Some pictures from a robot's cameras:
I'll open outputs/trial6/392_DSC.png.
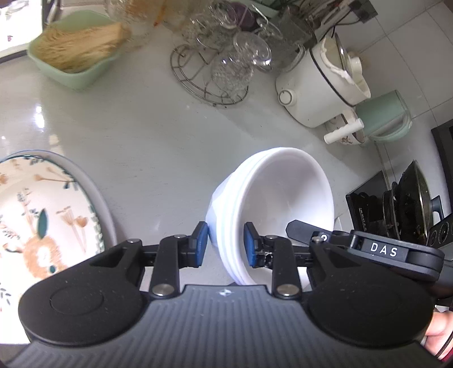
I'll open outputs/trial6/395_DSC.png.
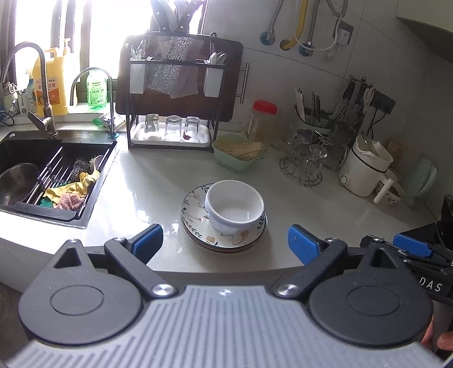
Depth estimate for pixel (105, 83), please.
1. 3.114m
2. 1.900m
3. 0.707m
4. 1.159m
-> 3. 0.707m
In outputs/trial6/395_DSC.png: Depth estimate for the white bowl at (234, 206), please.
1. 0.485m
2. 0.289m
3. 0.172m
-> 1. 0.485m
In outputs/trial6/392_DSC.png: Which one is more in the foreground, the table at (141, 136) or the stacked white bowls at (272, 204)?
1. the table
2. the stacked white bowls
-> 2. the stacked white bowls
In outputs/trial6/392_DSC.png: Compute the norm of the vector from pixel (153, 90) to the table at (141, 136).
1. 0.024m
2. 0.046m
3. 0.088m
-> 3. 0.088m
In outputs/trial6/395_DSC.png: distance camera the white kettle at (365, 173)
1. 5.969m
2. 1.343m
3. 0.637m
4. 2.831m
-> 3. 0.637m
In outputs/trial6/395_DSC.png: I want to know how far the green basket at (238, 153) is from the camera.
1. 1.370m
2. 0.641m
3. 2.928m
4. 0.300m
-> 2. 0.641m
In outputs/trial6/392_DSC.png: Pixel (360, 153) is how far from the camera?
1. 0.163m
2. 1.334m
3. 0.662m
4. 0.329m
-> 3. 0.662m
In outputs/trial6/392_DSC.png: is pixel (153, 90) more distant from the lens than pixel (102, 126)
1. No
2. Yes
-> 2. Yes
